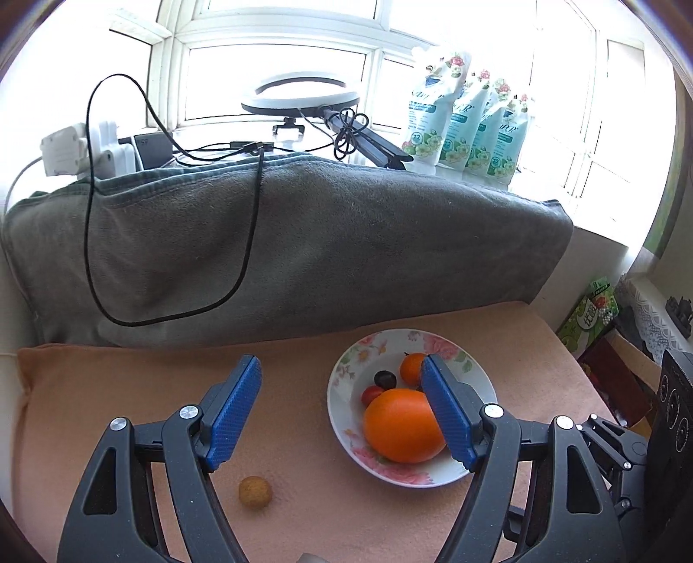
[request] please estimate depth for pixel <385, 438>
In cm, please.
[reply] 18.2 centimetres.
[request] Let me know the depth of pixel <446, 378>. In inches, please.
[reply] 3.7 inches.
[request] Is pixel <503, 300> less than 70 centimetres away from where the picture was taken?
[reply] Yes.
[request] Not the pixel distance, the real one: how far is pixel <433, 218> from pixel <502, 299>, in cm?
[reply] 25.3 centimetres.
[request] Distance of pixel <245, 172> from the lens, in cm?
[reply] 19.0 centimetres.
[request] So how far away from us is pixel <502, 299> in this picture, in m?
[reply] 0.393 metres.
